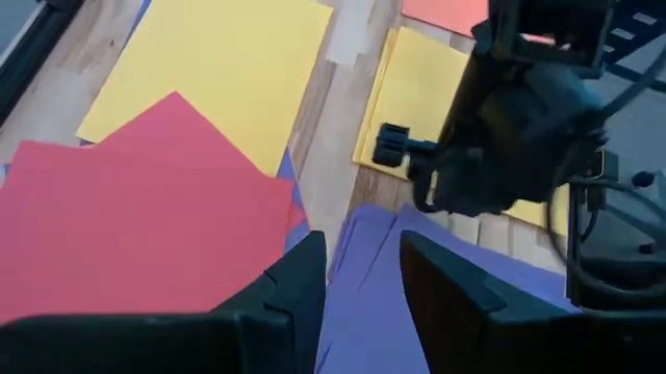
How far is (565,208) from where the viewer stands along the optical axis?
480mm

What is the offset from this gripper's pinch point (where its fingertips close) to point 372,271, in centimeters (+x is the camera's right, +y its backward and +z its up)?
(3.3, -29.6, -7.9)

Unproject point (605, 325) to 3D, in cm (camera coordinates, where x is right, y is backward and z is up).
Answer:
(2.9, -3.6, -1.4)

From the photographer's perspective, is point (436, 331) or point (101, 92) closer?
point (436, 331)

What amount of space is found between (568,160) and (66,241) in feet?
1.55

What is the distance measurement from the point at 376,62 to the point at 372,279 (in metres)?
0.31

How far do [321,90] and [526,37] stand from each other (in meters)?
0.27

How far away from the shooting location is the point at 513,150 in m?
0.23

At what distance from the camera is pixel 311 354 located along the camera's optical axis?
0.254ft

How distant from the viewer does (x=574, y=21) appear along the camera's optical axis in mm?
233

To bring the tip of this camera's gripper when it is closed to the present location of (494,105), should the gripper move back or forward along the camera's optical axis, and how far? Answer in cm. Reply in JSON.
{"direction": "forward", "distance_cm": 13.8}

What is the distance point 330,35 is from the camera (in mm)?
492

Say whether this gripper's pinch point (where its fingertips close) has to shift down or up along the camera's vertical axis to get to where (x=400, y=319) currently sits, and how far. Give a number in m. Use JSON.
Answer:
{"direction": "down", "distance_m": 0.133}

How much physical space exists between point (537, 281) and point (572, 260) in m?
0.07

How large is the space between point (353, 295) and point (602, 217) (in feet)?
1.26

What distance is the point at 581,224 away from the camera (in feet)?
1.57

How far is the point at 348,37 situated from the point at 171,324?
0.52m

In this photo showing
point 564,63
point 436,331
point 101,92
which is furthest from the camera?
point 101,92

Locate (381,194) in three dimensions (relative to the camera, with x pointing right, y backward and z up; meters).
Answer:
(0.059, -0.439, -0.006)

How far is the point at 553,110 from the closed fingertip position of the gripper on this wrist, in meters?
0.18

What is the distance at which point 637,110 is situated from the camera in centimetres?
162.2

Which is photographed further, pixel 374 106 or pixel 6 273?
pixel 374 106

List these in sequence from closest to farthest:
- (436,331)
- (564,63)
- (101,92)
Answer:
(436,331) → (564,63) → (101,92)

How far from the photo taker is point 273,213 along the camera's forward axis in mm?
406

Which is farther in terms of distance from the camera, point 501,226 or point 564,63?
point 501,226

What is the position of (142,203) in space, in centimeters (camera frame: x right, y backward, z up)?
(-22.0, -38.1, -1.5)

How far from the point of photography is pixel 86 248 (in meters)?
0.36
